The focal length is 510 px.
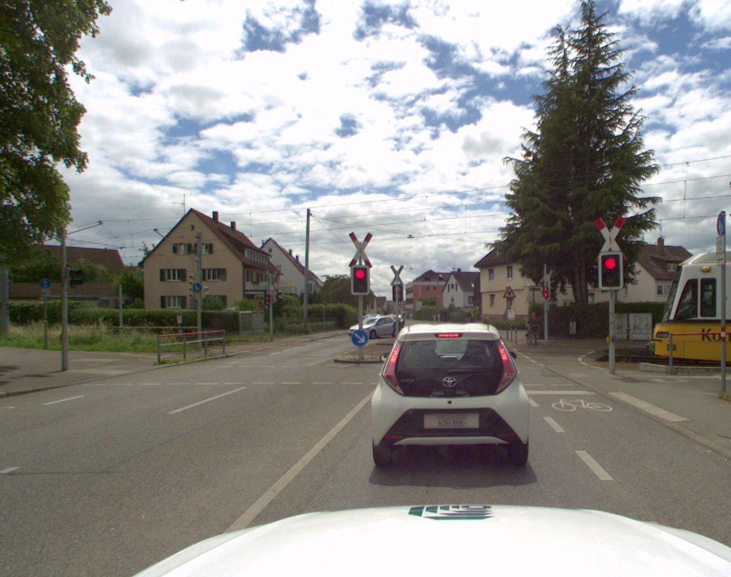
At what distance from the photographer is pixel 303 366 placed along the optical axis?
16234 mm

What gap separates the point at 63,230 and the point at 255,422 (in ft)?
45.6

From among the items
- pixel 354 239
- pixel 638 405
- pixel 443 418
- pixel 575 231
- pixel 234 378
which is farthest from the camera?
pixel 575 231

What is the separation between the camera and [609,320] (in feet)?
82.9

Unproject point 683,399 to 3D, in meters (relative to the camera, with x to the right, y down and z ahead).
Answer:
(5.55, 1.91, 8.01)

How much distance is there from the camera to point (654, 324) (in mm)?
14897

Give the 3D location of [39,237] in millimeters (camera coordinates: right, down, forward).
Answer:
(-9159, -1397, 16330)

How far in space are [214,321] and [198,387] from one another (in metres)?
24.7

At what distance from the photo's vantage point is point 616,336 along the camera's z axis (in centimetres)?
2460

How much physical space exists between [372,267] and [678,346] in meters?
10.3

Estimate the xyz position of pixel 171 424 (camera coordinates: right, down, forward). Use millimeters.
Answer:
(-2751, 1962, 7799)

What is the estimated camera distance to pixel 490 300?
182 feet

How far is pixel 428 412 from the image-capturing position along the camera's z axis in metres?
4.95

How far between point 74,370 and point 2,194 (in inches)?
272

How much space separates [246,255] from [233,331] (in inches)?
1084

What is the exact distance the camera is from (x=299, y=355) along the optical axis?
21.5 meters

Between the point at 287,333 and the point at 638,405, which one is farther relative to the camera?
the point at 287,333

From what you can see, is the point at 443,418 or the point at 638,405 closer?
the point at 443,418

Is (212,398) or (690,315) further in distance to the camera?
(690,315)

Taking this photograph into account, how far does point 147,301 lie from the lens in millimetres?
57913

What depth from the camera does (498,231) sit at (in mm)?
28846

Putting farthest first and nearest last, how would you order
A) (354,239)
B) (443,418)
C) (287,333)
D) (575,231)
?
(287,333), (575,231), (354,239), (443,418)

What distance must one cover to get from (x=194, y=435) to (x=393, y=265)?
23.8 meters
